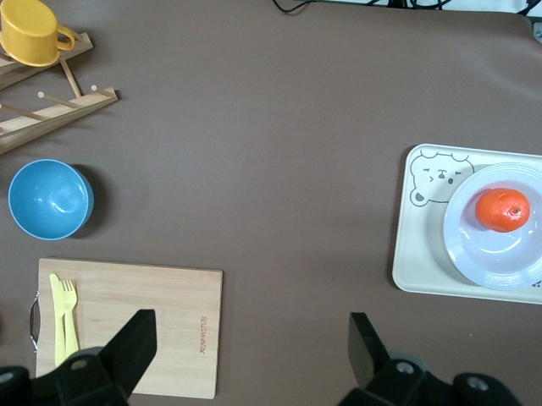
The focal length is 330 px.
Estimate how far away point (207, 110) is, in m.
0.59
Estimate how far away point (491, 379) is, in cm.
9.8
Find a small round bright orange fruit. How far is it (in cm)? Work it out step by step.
Position in the image: (503, 209)
Opposite edges: (503, 188), (503, 232)
Span in the image = 232 - 188 = 44 px
Actual span ≈ 7.4 cm
Distance = focal length · actual span / span in the image = 330 · 7.4 / 44 = 55.5 cm
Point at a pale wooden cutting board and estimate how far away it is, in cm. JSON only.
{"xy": [183, 295], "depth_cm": 58.9}
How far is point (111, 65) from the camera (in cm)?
58.3
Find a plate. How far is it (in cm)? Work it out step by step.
Position in the image: (501, 261)
Opposite edges: (492, 165), (492, 288)
Span in the image = 288 - 165 = 123 px
Actual span ≈ 22.4 cm
Distance = focal length · actual span / span in the image = 330 · 22.4 / 123 = 60.1 cm
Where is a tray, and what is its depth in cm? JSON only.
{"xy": [424, 270], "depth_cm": 59.4}
